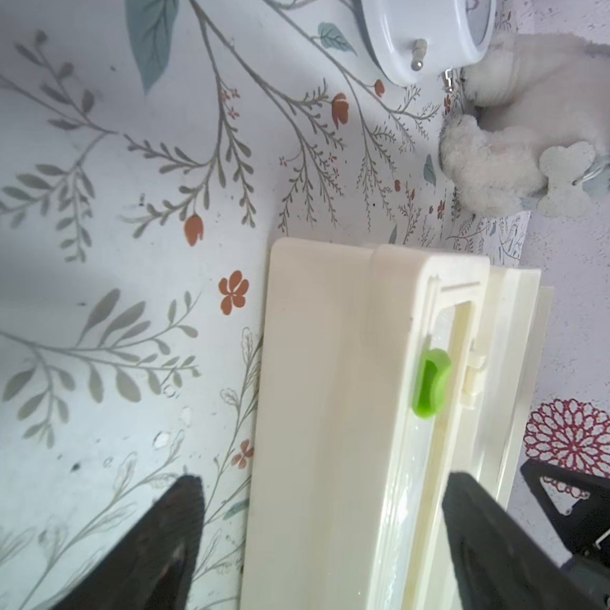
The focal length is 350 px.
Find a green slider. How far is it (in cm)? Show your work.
Location: (430, 381)
Endpoints: (424, 419), (438, 348)
Span in the image = √((438 − 424)² + (419 − 348)²) = 72 px
Actual span ≈ 2.5 cm
Distance from the camera = focal length × actual span / span in the image = 350 × 2.5 / 72 = 12.2 cm
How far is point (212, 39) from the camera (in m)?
0.13
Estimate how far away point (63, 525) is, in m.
0.12
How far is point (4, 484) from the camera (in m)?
0.10
